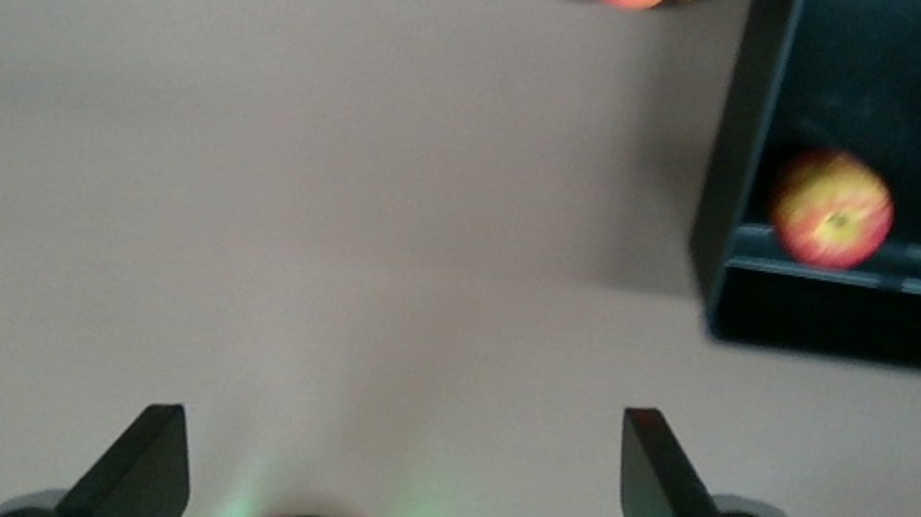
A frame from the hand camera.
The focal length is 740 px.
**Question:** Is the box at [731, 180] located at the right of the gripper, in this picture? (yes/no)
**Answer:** Yes.

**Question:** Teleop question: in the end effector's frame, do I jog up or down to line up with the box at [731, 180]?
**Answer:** Up.

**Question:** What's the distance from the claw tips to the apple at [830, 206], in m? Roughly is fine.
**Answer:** roughly 0.39 m

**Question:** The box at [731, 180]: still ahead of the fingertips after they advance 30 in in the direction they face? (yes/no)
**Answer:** No.

